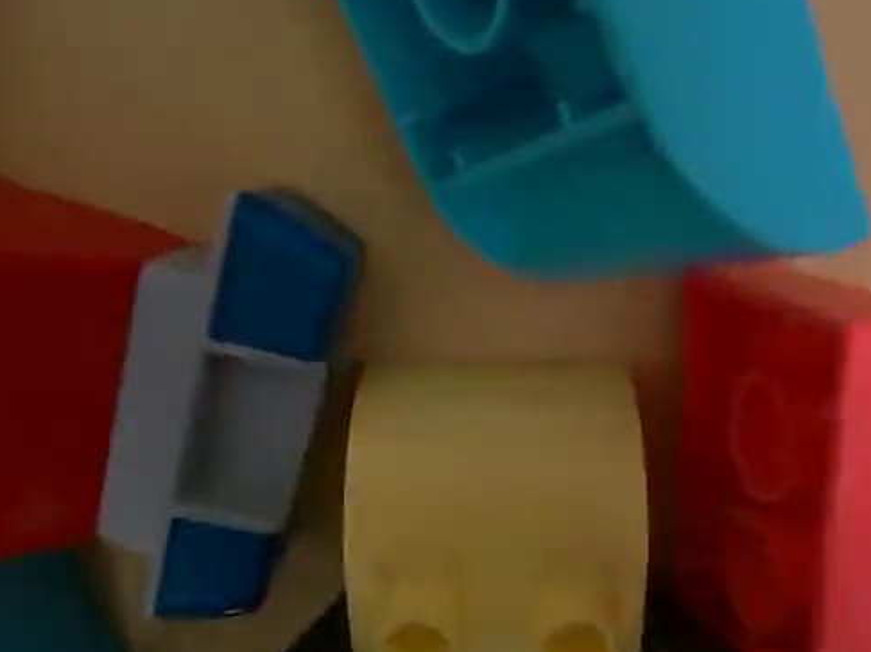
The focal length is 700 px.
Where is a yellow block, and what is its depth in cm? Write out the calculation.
Location: (499, 477)
Opposite edges: (344, 579), (646, 579)
Apparent size = 646 - 344 = 302 px
True size ≈ 3.3 cm
Distance = focal length · true size / apparent size = 700 · 3.3 / 302 = 7.6 cm
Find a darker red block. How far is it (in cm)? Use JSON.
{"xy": [17, 373], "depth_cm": 6.7}
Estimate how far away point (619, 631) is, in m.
0.077
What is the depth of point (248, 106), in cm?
8.1
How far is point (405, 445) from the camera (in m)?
0.077
